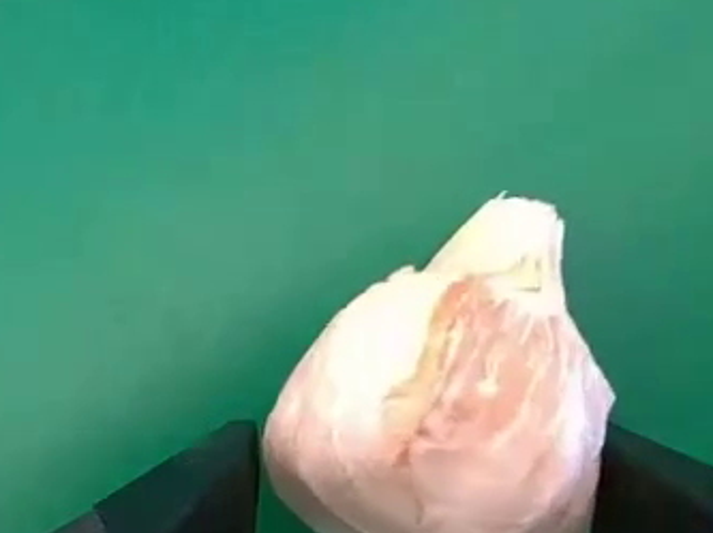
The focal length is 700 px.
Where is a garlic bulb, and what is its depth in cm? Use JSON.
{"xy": [437, 414], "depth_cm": 8.5}
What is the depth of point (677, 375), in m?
0.126
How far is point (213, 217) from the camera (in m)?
0.120
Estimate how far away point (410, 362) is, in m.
0.089
